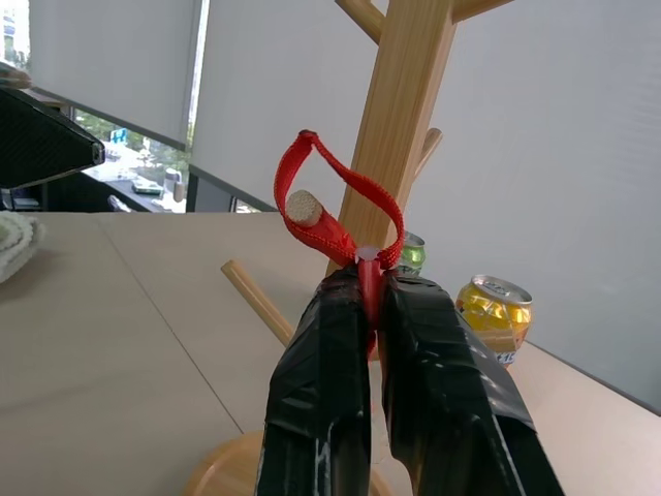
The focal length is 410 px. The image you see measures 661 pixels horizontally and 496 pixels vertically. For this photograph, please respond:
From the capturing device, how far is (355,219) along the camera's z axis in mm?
153

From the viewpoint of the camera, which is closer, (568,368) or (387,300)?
(387,300)

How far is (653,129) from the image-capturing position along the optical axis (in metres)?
0.54

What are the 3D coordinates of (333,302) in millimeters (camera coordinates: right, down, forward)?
(2, 10, 74)

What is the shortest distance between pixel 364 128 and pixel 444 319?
0.10 m

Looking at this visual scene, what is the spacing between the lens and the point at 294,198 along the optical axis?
9.8cm

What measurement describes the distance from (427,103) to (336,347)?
0.11 m

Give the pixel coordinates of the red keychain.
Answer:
(331, 180)

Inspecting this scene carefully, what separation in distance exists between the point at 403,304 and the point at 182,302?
0.40 meters

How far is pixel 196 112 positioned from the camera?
1217 millimetres

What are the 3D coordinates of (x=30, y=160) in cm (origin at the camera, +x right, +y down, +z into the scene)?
(-8.9, -2.6, 12.2)

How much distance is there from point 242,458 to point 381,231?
17.2cm

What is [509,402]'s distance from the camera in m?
0.06

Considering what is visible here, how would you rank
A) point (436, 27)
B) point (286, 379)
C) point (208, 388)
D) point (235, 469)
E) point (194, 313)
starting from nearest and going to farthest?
point (286, 379), point (436, 27), point (235, 469), point (208, 388), point (194, 313)

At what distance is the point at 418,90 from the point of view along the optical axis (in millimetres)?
142

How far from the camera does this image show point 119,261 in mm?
485

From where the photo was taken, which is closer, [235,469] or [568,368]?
[235,469]

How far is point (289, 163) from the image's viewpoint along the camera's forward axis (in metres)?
0.10
